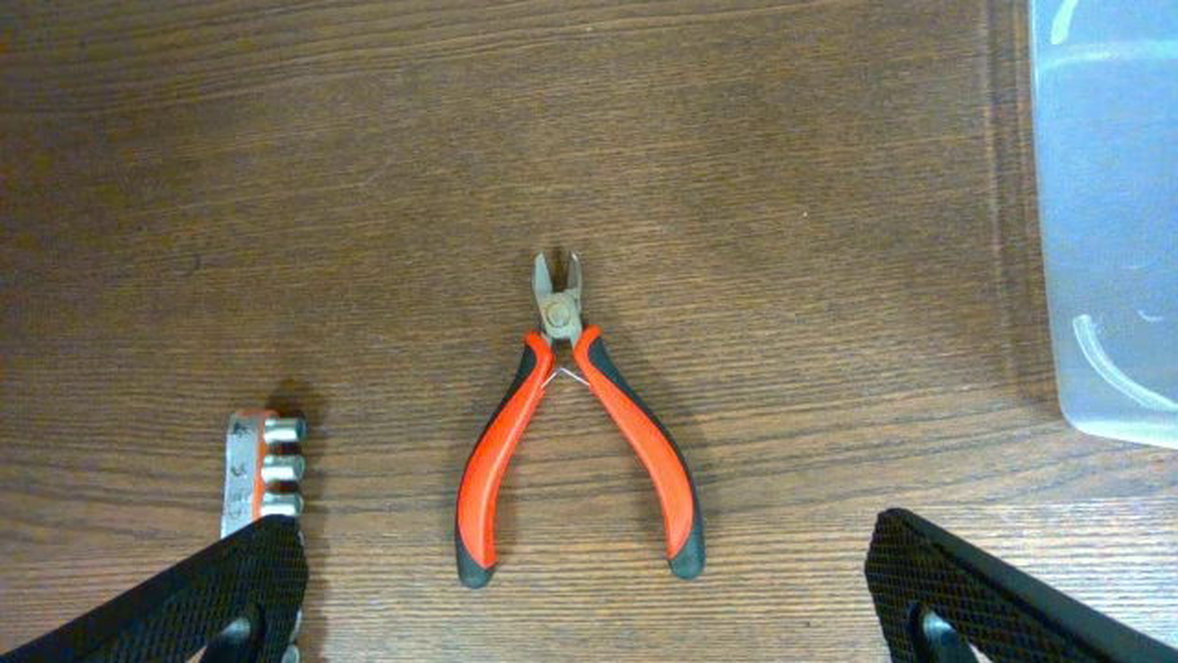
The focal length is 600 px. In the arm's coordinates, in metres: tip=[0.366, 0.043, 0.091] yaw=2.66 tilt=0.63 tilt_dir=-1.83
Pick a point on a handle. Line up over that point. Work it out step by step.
Handle: pixel (652, 442)
Spot straight below the gripper: (636, 487)
Offset right in the picture ≈ 0.006 m
Offset up in the picture ≈ 0.014 m
Picture right, in the arm's axes = (cos(yaw), sin(yaw)) = (cos(2.66), sin(2.66)) = (-0.886, 0.463)
Picture up, in the arm's axes = (-sin(yaw), cos(yaw)) = (-0.463, -0.886)
Move = offset right * picture right + offset up * picture up = 0.006 * (-0.886, 0.463) + 0.014 * (-0.463, -0.886) = (-0.012, -0.010) m
Goal = tip + move = (0.366, 0.043) + (-0.012, -0.010) = (0.354, 0.033) m
Length of the move = sqrt((-0.012)^2 + (-0.010)^2) = 0.016 m
Lined up already (within 0.02 m)? 0.016 < 0.02, so yes
